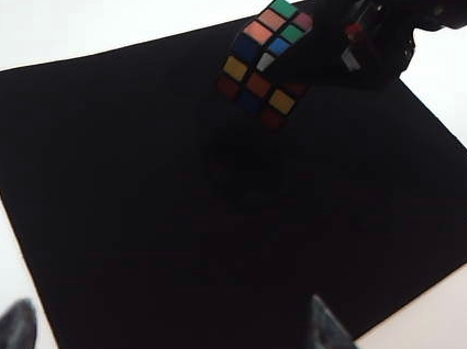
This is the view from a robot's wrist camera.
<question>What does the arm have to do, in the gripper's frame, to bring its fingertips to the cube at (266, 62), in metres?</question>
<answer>0.039 m right, then 0.049 m down, then 0.249 m forward</answer>
